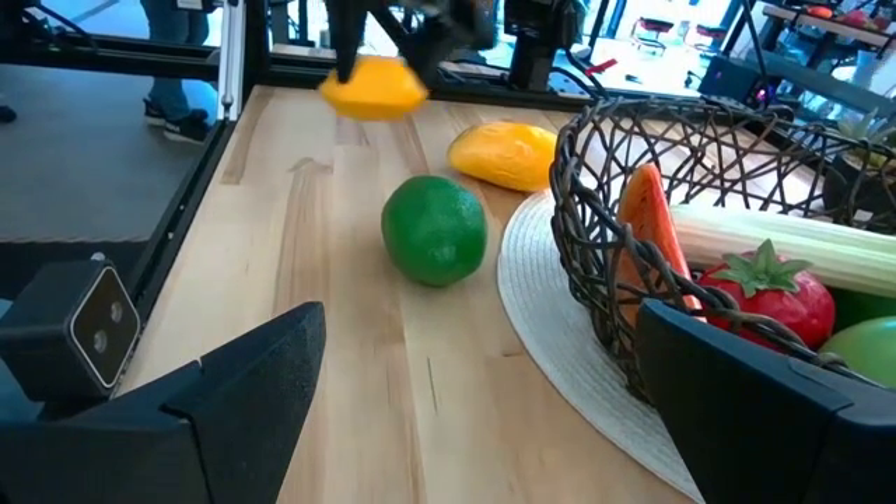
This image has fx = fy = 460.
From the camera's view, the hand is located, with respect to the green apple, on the left.
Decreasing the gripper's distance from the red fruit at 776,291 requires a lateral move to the right.
